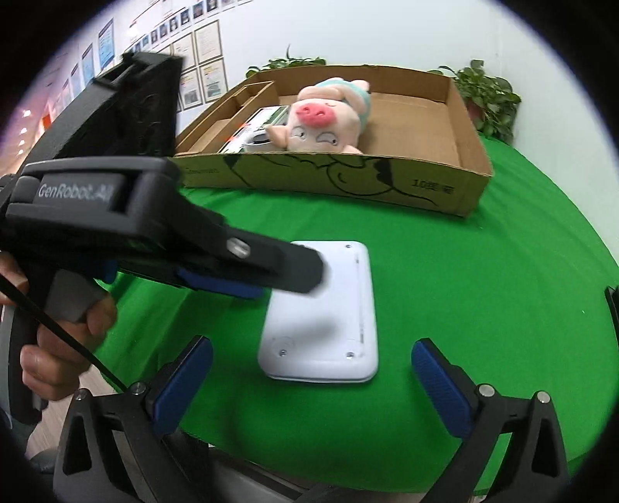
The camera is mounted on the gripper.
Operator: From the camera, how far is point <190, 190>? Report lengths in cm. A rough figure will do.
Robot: It's roughly 33 cm from the lens.
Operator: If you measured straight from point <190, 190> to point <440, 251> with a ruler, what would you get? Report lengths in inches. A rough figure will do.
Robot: Just about 14 in.
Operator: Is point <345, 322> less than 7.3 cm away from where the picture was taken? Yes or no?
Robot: No.
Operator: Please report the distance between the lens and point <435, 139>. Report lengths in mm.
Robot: I'd say 310 mm.
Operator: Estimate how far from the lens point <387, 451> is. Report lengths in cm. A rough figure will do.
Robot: Looks like 10 cm.
